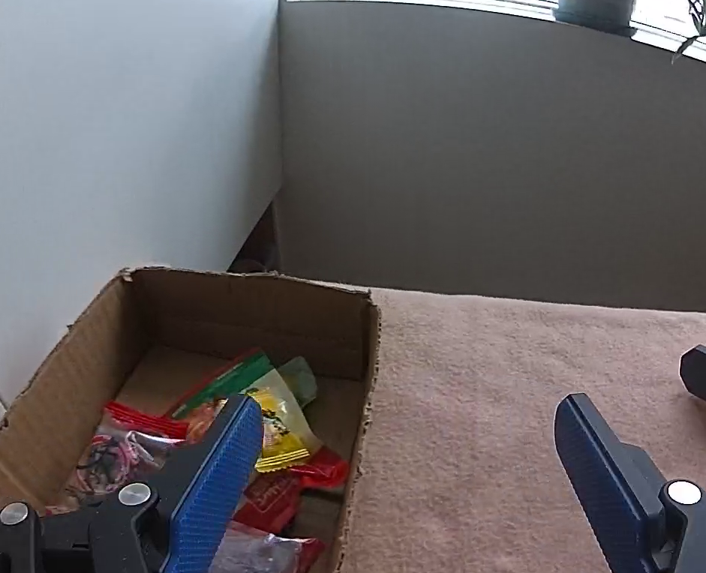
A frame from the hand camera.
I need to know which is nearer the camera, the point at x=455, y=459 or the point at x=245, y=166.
point at x=455, y=459
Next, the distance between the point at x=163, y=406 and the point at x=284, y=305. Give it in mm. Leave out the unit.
97
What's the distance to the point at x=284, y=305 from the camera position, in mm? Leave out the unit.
261
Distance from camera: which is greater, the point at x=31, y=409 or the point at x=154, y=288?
point at x=154, y=288
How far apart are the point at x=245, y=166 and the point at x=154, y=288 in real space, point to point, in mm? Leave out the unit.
381
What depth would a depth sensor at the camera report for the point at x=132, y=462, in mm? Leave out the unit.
193
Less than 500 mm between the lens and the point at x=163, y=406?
Yes.
